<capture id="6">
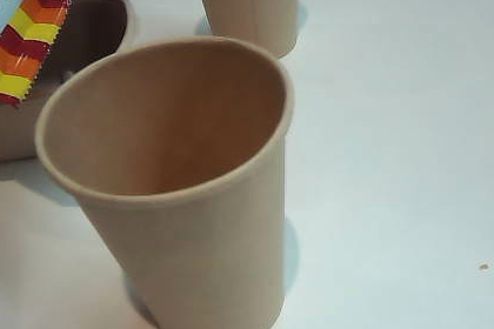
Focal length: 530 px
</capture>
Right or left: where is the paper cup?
Left.
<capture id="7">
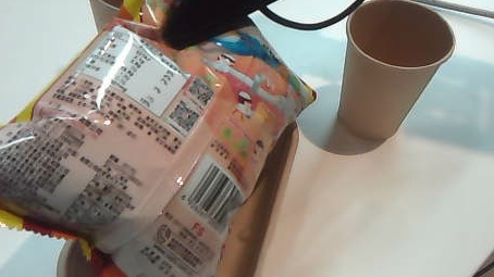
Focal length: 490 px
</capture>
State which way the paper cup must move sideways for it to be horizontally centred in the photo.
Left.
